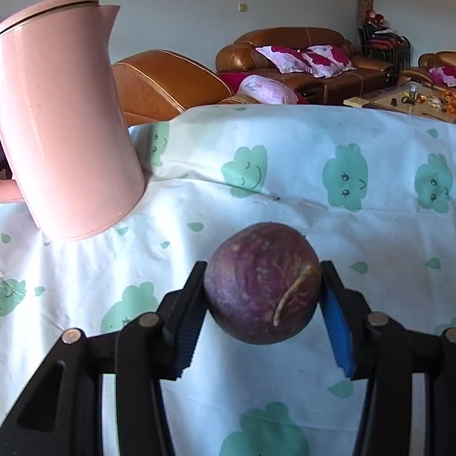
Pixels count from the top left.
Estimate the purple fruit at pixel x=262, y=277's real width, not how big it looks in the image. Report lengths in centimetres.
roughly 4.4 cm
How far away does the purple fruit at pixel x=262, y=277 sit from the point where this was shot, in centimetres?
roughly 8.7 cm
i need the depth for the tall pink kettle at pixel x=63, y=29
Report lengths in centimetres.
roughly 13.3 cm
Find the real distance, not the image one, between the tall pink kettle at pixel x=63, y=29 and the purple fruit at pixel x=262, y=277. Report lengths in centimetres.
roughly 22.3 cm
